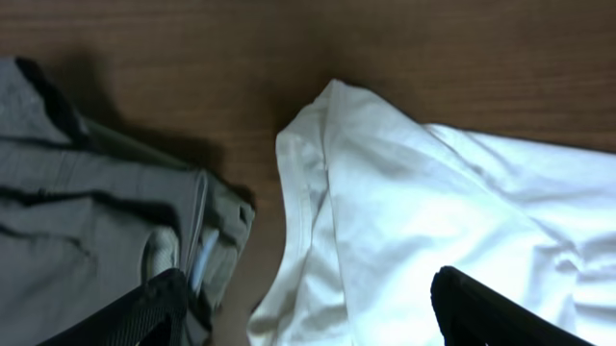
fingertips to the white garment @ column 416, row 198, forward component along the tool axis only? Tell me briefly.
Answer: Roughly 15.1 centimetres.
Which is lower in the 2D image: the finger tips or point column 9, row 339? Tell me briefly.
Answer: In the 2D image, point column 9, row 339 appears lower than the finger tips.
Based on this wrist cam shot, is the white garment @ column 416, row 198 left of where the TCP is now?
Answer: No.
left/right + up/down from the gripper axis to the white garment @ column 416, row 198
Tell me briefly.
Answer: Move the gripper 8.7 centimetres right and 6.0 centimetres down.
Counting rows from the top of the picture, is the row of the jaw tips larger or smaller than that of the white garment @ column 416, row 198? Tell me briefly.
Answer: The row number is larger for the jaw tips.
